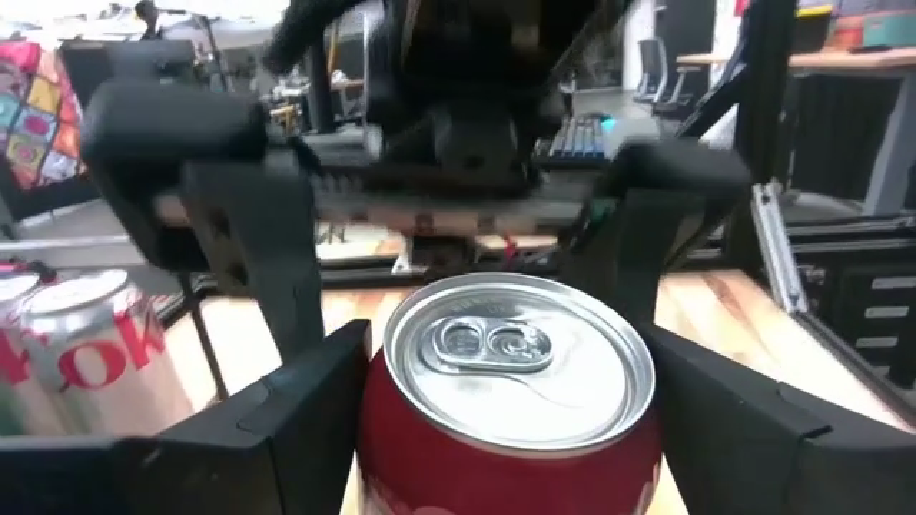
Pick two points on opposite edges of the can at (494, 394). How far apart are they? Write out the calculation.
Physical size ≈ 5.4 cm
Edge pixels: (364, 394), (653, 394)
Size in the image = 653 - 364 = 289 px
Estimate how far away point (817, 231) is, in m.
0.613
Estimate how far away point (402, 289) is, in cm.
61.8
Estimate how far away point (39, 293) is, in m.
0.288
